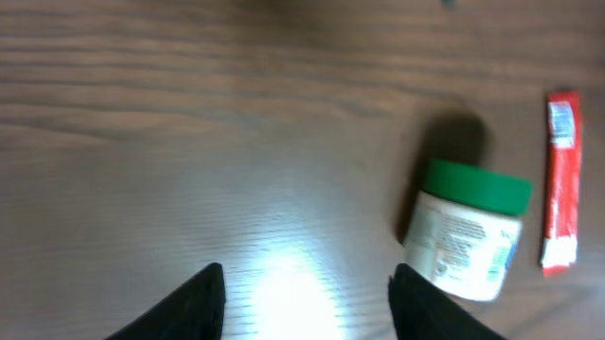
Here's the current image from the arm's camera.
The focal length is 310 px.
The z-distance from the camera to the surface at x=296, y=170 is 23.5 centimetres.
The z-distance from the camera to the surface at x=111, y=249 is 22.8 centimetres.
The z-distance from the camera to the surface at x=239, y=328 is 25.2 centimetres.
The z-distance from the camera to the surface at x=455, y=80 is 23.8 centimetres.
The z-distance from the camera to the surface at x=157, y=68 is 21.0 centimetres.
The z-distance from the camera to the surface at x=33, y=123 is 20.6 centimetres.
